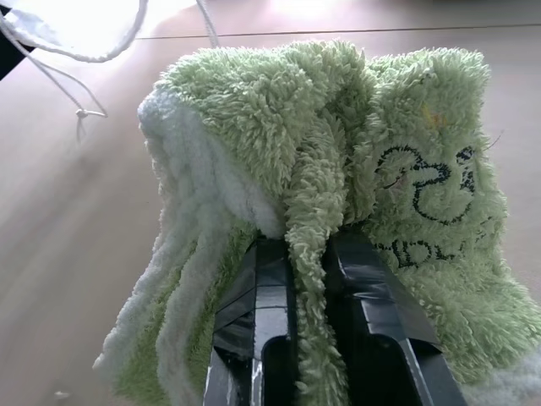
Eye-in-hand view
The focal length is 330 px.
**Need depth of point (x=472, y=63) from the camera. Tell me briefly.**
Approximately 7.7 cm.

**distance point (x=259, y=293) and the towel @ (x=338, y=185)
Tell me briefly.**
3.4 cm or so.

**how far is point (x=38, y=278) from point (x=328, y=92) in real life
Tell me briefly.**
Looks like 26.9 cm.

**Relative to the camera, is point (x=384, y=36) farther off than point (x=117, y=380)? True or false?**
true

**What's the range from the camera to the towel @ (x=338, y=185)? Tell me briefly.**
Roughly 8.1 cm.

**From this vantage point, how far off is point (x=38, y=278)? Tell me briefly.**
Roughly 25.4 cm from the viewpoint.

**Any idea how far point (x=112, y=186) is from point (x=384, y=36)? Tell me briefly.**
Somewhere around 25.8 cm.

